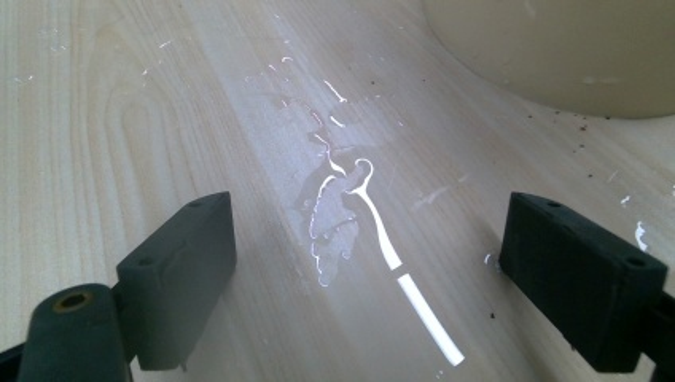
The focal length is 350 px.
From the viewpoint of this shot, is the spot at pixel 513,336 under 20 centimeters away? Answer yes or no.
yes
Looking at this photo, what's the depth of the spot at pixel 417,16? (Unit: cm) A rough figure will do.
Approximately 16 centimeters.
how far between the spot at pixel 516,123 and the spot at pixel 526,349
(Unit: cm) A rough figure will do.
I get 8 centimeters.
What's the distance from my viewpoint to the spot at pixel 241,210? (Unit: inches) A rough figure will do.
4 inches, roughly.
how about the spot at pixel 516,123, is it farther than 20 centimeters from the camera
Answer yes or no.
no
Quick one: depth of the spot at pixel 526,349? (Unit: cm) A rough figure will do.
The camera is 9 centimeters from the spot at pixel 526,349.
